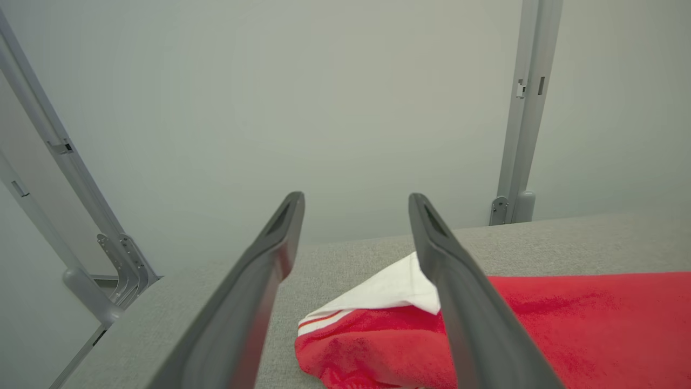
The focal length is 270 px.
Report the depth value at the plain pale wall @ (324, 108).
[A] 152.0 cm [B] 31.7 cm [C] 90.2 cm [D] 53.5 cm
D
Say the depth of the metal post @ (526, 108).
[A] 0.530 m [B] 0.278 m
A
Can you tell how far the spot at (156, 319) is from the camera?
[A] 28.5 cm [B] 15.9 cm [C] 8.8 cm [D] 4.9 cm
A
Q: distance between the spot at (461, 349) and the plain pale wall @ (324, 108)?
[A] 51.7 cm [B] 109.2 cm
A
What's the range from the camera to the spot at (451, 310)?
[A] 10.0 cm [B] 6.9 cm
B
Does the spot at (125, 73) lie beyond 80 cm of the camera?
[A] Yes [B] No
B
